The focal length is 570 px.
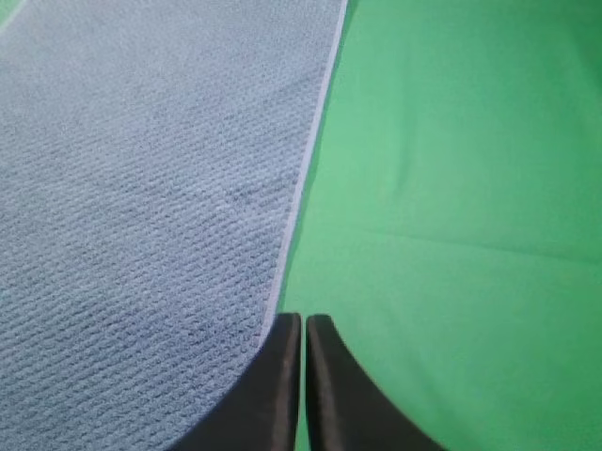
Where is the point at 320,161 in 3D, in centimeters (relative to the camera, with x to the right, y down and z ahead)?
(2.6, -7.2, 50.8)

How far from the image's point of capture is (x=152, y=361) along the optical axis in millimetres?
413

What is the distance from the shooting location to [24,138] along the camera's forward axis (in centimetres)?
51.9

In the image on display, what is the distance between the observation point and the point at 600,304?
42.4 cm

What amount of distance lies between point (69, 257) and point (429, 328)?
0.930 ft

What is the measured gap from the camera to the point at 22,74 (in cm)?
56.3

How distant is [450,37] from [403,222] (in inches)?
9.11

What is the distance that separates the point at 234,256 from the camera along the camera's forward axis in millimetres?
456

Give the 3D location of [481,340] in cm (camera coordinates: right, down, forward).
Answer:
(13.8, 7.1, 41.6)

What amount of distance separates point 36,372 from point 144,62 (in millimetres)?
317

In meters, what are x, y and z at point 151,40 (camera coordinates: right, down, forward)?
(-0.141, -0.206, 0.587)

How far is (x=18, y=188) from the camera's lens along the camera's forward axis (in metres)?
0.490

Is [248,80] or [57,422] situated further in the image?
[248,80]

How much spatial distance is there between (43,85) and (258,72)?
0.207 metres

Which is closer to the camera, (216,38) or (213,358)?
(213,358)

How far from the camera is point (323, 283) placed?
44.7cm

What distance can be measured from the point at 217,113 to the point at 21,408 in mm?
297

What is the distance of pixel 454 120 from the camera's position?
0.524 meters

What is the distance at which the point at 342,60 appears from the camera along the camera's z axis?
0.568 meters

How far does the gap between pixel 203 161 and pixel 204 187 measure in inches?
1.13

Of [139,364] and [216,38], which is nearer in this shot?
[139,364]
